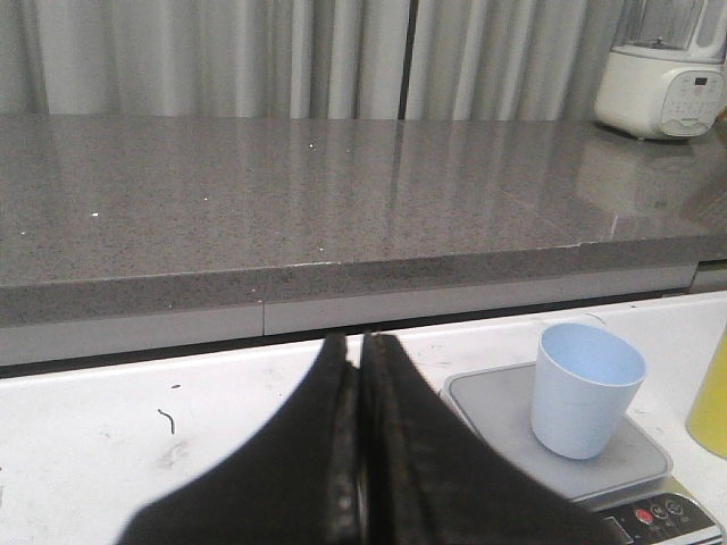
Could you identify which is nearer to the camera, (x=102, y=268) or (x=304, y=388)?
(x=304, y=388)

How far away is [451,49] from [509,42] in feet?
0.449

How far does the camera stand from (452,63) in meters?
1.216

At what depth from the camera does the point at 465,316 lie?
68.1 cm

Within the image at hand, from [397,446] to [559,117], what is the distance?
137.7 centimetres

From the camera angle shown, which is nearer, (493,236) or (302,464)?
(302,464)

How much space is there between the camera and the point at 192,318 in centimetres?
56.1

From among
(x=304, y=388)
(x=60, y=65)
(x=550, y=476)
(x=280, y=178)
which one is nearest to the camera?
(x=304, y=388)

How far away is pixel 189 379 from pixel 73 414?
0.326ft

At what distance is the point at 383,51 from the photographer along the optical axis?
1144 mm

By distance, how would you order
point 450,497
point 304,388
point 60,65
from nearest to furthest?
1. point 450,497
2. point 304,388
3. point 60,65

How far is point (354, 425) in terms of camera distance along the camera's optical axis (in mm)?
90

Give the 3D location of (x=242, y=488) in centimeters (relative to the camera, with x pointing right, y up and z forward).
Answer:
(-1.4, -2.8, 6.4)

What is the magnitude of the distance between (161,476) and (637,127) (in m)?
1.119

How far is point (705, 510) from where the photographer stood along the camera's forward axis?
0.419 m

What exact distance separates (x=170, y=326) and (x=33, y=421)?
0.138 m

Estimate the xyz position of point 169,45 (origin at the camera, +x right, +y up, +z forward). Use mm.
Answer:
(-356, 369, 1027)

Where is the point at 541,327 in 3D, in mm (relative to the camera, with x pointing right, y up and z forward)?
(211, -96, 667)

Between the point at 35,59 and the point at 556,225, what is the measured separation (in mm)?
935

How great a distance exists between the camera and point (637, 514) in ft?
1.342

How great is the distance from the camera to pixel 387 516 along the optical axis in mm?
72

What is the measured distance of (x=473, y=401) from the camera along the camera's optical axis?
48.0 centimetres
